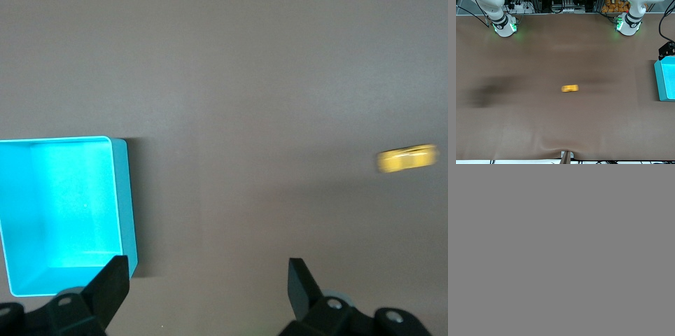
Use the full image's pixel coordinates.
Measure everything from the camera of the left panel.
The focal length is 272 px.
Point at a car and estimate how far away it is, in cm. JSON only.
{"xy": [407, 159], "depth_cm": 59.1}
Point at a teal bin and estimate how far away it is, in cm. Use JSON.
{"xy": [124, 203], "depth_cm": 57.9}
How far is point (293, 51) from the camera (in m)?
0.570
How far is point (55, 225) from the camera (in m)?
0.639
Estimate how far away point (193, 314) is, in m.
0.666
